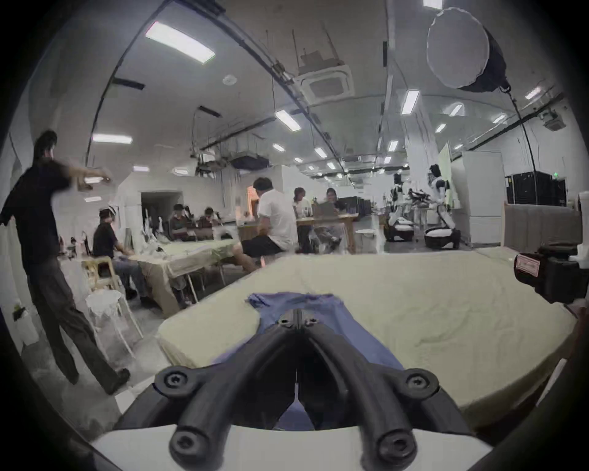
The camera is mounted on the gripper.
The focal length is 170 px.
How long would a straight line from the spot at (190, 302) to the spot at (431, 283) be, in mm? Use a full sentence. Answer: The actual distance between the spot at (190, 302) and the spot at (431, 283) is close to 1918 millimetres.
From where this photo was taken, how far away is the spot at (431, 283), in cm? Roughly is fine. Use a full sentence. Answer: The range from the camera to the spot at (431, 283) is 62 centimetres.
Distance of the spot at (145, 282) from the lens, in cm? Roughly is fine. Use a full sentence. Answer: The distance between the lens and the spot at (145, 282) is 136 centimetres.
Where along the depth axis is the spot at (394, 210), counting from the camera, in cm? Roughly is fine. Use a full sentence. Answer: Seen from the camera, the spot at (394, 210) lies at a depth of 355 centimetres.
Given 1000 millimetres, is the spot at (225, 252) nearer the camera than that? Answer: no
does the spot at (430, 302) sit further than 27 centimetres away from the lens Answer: yes
